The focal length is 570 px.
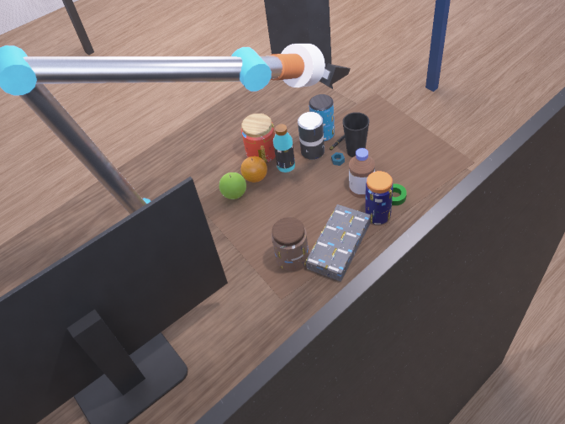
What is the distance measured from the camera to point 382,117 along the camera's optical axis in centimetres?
164.9

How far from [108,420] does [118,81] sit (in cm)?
68.1

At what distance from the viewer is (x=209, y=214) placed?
58.65 inches

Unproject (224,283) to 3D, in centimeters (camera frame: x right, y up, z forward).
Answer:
(-12.7, -15.5, 124.7)

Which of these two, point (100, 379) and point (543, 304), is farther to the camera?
point (543, 304)

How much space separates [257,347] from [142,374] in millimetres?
247

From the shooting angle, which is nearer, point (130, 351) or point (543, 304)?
point (130, 351)

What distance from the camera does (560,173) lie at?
998 millimetres

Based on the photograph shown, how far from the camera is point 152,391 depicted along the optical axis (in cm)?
119.5

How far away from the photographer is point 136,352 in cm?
125.4

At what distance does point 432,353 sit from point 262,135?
716 millimetres

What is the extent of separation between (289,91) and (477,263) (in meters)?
0.993

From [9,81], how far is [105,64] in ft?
0.483

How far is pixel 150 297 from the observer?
3.625 feet

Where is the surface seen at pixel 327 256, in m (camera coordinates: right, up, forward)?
(0.105, -0.103, 1.326)

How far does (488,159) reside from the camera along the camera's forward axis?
2.417 feet

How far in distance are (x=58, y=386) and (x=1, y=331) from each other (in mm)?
226

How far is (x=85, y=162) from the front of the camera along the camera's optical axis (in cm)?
108.5

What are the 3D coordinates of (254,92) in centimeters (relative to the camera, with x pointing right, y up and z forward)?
(-8.8, 37.1, 177.6)

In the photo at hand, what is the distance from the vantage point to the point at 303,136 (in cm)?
150.7
